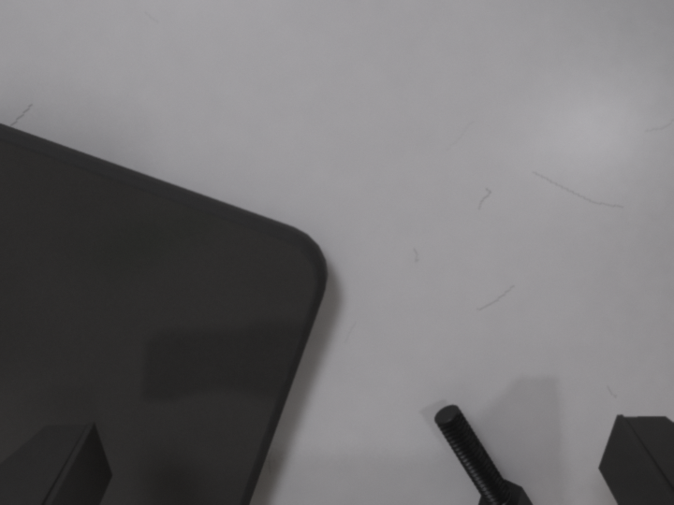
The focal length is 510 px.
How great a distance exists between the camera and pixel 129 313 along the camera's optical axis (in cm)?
10.1

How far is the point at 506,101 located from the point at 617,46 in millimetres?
22

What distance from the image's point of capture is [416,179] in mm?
101

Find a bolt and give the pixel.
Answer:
(477, 460)

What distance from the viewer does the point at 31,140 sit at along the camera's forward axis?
9.7 centimetres

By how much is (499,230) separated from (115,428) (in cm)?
8.9

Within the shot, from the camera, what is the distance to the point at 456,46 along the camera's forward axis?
0.315 ft

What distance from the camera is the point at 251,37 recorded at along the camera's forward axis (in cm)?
9.8

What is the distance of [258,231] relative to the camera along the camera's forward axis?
9.6cm

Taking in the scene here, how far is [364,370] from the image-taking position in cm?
10.9

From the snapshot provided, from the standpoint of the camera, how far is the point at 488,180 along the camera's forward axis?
0.100 metres

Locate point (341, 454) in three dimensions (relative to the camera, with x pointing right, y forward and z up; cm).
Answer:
(0.1, 11.3, -4.5)

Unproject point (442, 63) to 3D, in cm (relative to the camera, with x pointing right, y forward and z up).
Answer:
(2.0, 9.7, 3.6)

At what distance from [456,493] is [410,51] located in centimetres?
9.4

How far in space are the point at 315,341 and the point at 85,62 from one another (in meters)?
0.073
